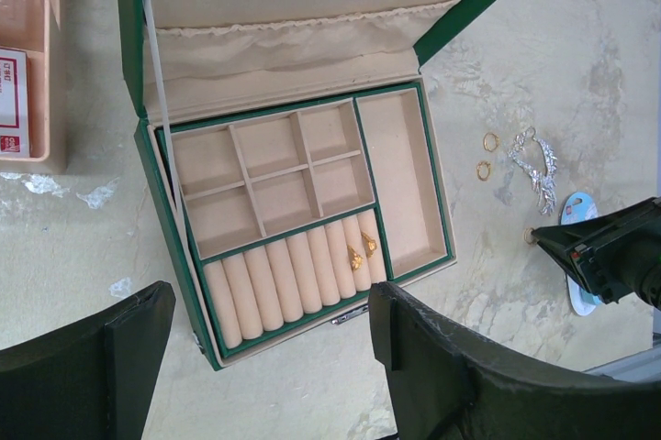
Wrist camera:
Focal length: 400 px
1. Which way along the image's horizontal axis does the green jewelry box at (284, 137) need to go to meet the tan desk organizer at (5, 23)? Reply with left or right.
Left.
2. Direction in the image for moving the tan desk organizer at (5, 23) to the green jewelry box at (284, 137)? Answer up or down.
Down.
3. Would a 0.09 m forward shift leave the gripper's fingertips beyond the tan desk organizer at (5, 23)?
No.
